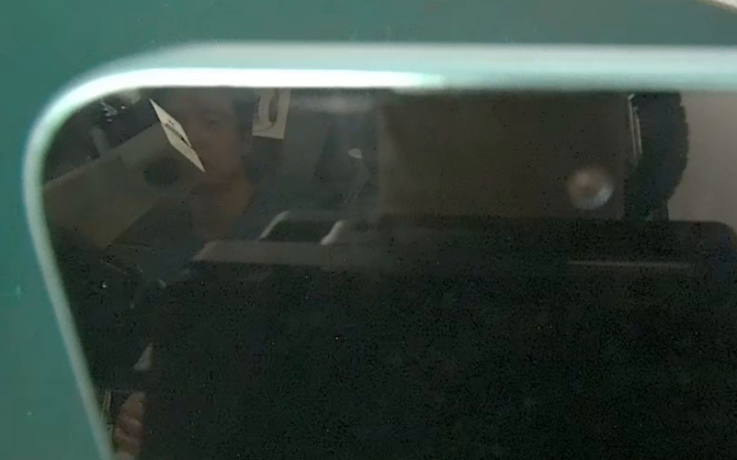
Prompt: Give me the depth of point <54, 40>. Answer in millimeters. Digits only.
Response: 297

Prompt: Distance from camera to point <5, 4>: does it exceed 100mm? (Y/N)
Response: Y

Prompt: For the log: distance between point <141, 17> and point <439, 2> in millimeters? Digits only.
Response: 131

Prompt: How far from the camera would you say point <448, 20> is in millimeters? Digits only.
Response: 263

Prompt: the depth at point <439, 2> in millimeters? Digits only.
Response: 268

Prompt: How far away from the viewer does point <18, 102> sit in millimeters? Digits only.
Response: 288

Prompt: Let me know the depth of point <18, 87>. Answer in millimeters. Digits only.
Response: 290

